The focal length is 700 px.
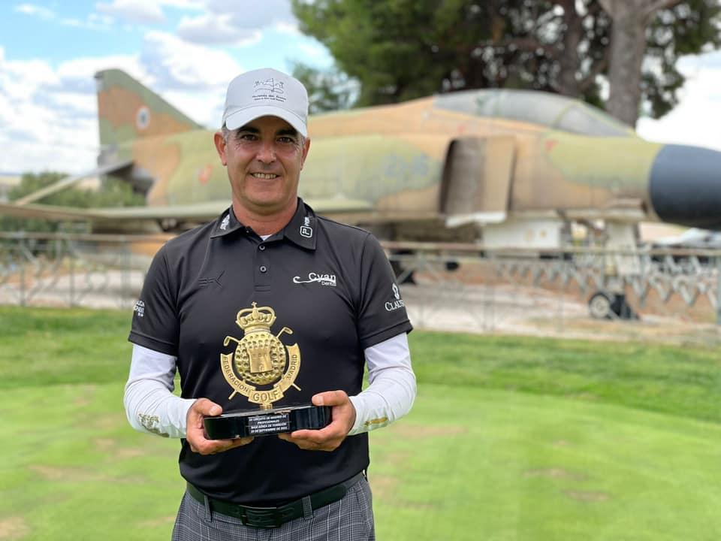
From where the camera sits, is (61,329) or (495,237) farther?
(495,237)

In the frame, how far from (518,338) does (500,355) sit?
4.45 feet

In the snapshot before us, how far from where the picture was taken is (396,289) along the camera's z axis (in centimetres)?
181

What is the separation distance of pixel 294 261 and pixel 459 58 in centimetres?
2337

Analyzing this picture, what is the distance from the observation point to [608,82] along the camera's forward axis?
2073 cm

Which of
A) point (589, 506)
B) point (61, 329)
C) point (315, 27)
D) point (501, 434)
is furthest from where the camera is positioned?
point (315, 27)

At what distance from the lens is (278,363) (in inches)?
64.6

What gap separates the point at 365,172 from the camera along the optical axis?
1308cm

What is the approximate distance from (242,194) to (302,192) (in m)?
12.7

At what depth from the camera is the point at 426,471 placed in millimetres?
4070

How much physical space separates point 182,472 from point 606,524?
237cm

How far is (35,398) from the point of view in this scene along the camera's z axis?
582 cm

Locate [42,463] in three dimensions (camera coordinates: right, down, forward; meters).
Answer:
(-1.87, 1.14, 4.12)

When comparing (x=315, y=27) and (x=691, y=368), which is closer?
(x=691, y=368)

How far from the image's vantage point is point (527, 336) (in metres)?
9.73

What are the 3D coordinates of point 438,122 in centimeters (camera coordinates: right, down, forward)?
(145, -273, 1295)

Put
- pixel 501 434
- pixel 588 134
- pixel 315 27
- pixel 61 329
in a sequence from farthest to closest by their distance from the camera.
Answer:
pixel 315 27
pixel 588 134
pixel 61 329
pixel 501 434

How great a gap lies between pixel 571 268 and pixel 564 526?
1208 cm

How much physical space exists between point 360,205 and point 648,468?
9150 mm

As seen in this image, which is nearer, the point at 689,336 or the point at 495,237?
the point at 689,336

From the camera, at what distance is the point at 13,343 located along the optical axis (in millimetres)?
8656

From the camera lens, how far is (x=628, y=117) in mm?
20297

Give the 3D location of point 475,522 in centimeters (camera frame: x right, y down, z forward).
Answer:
(55, 120, 333)
